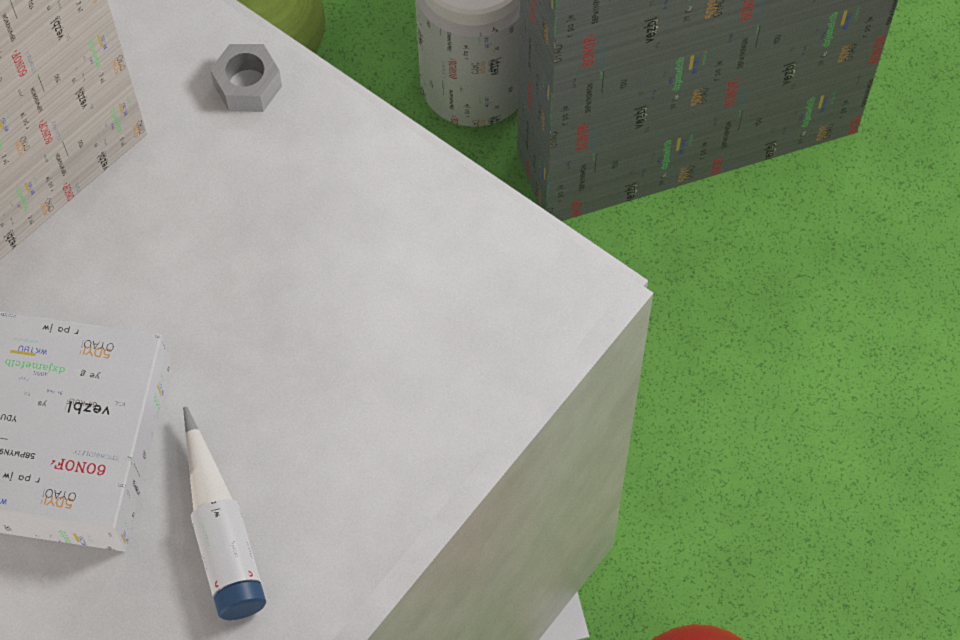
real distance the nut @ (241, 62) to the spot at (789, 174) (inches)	17.8
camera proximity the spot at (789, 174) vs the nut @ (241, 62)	nut @ (241, 62)
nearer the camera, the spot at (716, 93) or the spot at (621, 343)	spot at (621, 343)
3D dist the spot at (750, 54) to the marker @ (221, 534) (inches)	18.5
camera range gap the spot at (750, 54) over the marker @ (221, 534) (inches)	13.1
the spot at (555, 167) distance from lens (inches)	46.5
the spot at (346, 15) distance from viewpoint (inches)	51.5
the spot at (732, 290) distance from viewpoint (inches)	48.3
